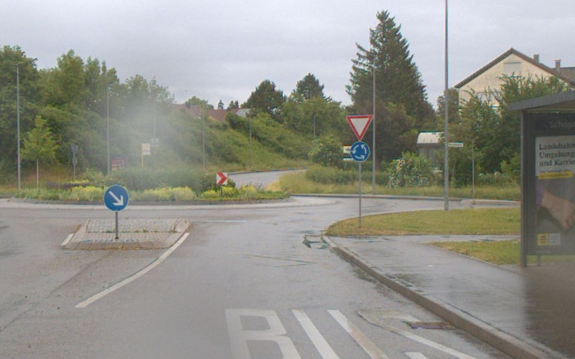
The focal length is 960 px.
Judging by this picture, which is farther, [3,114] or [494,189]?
[3,114]

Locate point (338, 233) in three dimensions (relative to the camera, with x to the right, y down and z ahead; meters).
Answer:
(1.48, 1.50, 28.33)

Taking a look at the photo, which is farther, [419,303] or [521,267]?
[521,267]

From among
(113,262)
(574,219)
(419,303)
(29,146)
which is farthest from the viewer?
(29,146)

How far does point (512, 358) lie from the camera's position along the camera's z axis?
8.87m

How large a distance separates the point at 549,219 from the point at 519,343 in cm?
717

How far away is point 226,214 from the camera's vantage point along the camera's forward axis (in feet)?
119

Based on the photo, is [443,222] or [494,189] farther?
[494,189]

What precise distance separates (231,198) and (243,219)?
9719 mm

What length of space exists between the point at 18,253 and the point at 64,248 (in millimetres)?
1114

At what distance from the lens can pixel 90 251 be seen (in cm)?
2177

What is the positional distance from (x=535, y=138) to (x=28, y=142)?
58.1 m

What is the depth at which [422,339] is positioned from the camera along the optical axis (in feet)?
32.6

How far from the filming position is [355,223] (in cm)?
3014

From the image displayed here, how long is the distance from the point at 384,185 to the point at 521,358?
56.1 meters

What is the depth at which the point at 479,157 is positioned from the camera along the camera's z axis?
67946mm

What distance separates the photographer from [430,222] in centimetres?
3164

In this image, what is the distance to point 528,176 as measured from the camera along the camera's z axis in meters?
15.7

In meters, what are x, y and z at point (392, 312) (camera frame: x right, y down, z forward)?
(1.25, 1.52, 11.66)

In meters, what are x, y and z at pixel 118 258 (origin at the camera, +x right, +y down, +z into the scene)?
(-3.46, 1.54, 19.59)

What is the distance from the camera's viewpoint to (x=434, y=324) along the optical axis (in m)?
11.0

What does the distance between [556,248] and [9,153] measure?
222 feet

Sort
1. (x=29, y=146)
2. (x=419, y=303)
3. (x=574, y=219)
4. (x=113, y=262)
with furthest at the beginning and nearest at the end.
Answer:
(x=29, y=146)
(x=113, y=262)
(x=574, y=219)
(x=419, y=303)
